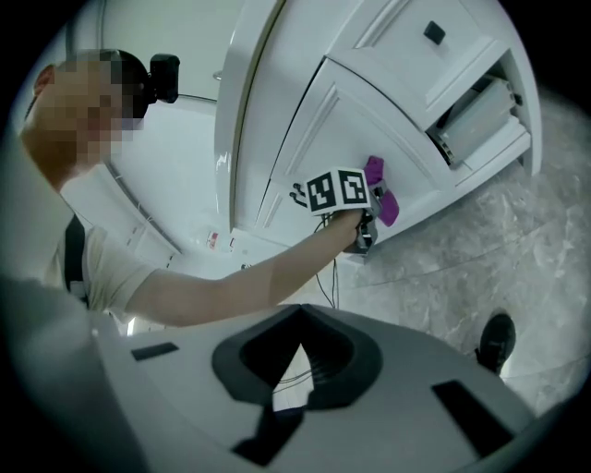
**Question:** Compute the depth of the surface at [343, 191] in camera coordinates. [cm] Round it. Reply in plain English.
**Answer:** Relative to the camera, the surface at [343, 191] sits at a depth of 19cm.

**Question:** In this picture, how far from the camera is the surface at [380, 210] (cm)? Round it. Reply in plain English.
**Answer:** The distance between the camera and the surface at [380, 210] comes out to 23cm.

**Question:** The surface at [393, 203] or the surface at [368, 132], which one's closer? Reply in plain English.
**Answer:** Looking at the surface at [368, 132] and the surface at [393, 203], what sits nearer the lens is the surface at [368, 132].

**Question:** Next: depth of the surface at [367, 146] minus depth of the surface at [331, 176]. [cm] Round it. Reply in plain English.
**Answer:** Measured from the camera, the surface at [367, 146] sits behind the surface at [331, 176] by 6cm.

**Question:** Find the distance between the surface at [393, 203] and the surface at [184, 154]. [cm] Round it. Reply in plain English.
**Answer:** The estimated distance from the surface at [184, 154] to the surface at [393, 203] is 131cm.

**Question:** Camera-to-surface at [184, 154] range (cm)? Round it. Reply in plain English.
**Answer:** The surface at [184, 154] sits 79cm from the camera.

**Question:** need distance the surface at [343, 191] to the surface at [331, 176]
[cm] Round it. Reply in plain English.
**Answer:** In the real scene, the surface at [343, 191] and the surface at [331, 176] are separated by 3cm, point to point.

